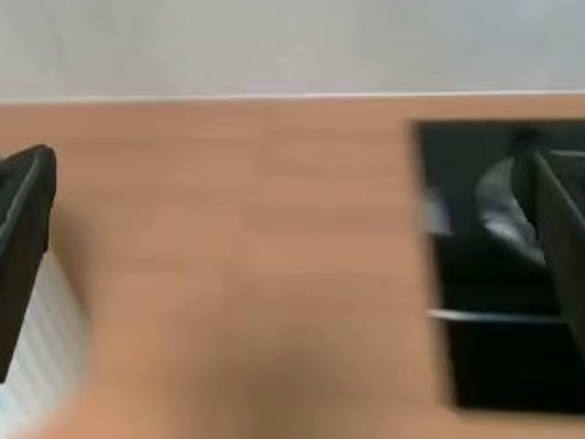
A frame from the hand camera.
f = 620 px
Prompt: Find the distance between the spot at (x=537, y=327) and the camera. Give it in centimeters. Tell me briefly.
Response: The depth is 56.9cm.

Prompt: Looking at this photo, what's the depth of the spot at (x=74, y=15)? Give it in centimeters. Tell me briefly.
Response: Estimated at 85.2cm.

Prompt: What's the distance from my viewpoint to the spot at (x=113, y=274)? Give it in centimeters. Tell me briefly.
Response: It's 63.0cm away.

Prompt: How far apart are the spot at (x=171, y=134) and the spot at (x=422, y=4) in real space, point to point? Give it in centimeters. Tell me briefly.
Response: They're about 37.8cm apart.

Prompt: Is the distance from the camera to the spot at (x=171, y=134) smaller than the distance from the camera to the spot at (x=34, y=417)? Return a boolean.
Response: false

